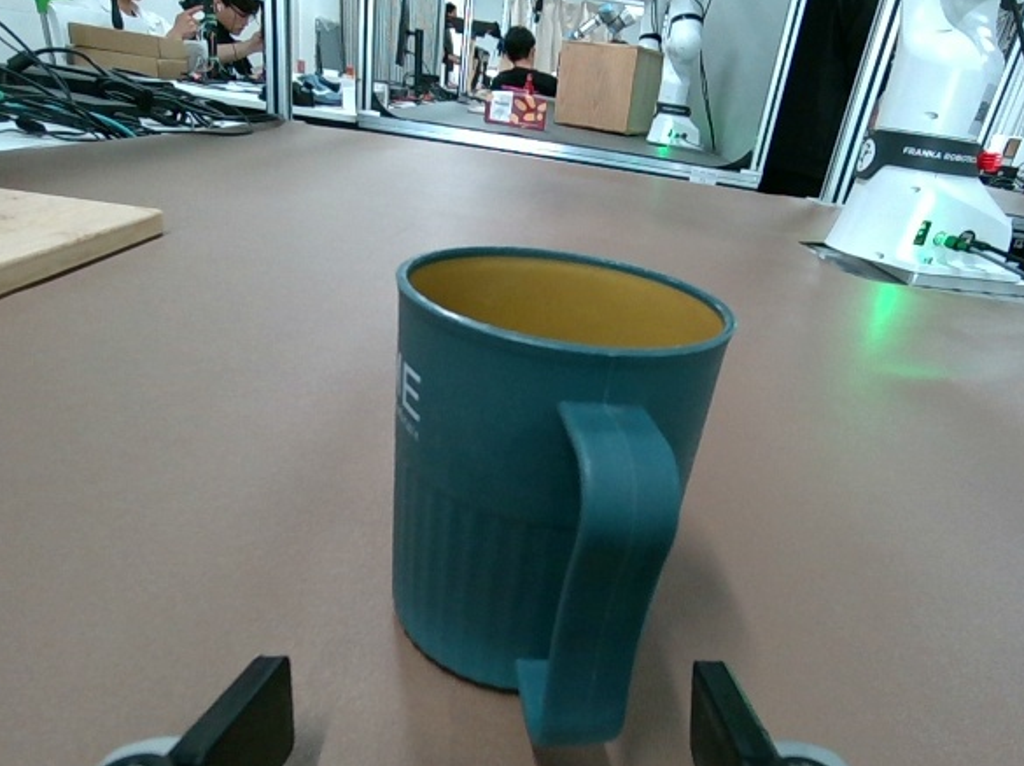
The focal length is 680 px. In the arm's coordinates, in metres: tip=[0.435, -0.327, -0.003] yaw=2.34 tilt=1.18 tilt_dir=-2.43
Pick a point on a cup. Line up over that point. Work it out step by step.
Cup: at (557, 373)
Going straight down, the gripper lands at: (494, 671)
Gap right in the image ~ 0.004 m
Gap up in the image ~ 0.000 m
Image right, in the arm's axes = (cos(yaw), sin(yaw)) = (cos(2.34), sin(2.34)) = (-0.696, 0.718)
Image up, in the arm's axes = (-sin(yaw), cos(yaw)) = (-0.718, -0.696)
Move = gap right * image right + gap up * image up = 0.004 * (-0.696, 0.718) + 0.000 * (-0.718, -0.696) = (-0.003, 0.003) m
Target = tip + move = (0.435, -0.327) + (-0.003, 0.003) = (0.432, -0.324) m
Length of the move = sqrt((-0.003)**2 + 0.003**2) = 0.004 m
Lined up before the move (within 0.02 m)? 0.004 < 0.02, so yes
